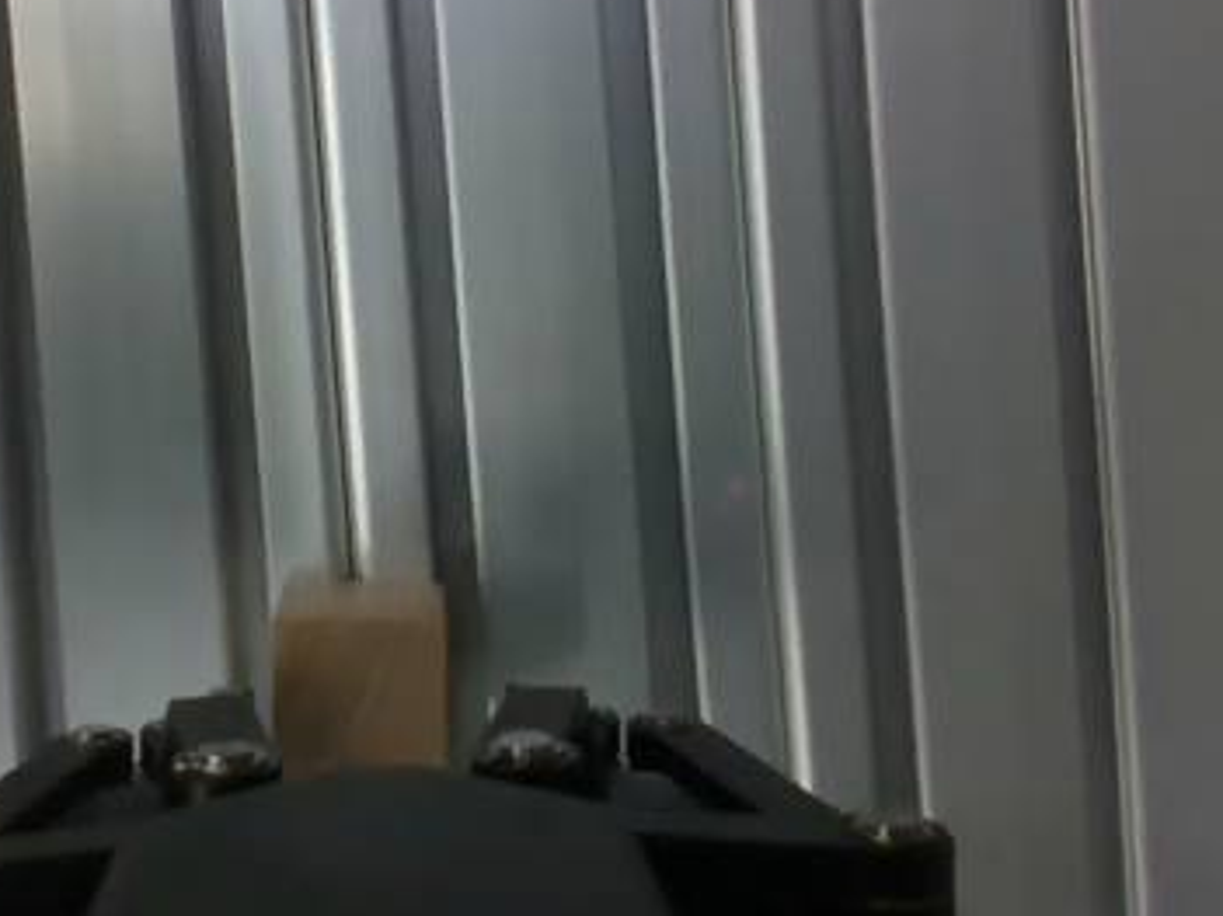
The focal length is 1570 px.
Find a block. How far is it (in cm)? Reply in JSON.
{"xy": [360, 677], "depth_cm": 26.9}
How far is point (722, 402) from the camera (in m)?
0.295
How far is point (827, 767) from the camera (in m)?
0.296
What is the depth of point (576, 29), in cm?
29.3
